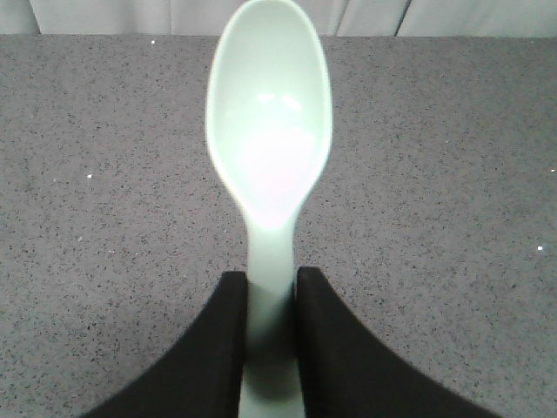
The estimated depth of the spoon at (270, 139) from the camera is 6 inches.
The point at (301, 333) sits 4 inches from the camera.
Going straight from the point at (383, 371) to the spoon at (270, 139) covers 4 inches.
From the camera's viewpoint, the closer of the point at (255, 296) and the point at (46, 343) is the point at (255, 296).
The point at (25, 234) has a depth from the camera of 17 inches.
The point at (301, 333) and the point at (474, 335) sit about 16 inches from each other.
